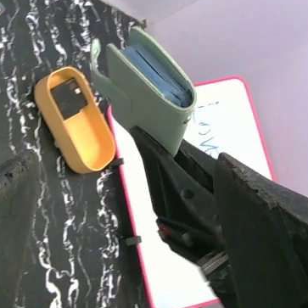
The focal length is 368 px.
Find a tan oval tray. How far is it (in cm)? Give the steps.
Position in the image: (96, 155)
Opposite edges: (51, 72), (99, 171)
Size in pixels = √((99 - 51)² + (171 - 72)²) = 110 px
True size ≈ 19.6 cm
Depth = focal length · true size / size in pixels = 368 · 19.6 / 110 = 65.6 cm
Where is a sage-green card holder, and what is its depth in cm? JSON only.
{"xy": [148, 89], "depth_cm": 25.0}
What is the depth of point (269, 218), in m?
0.092
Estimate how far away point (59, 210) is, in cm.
60.9
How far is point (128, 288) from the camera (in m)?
0.687
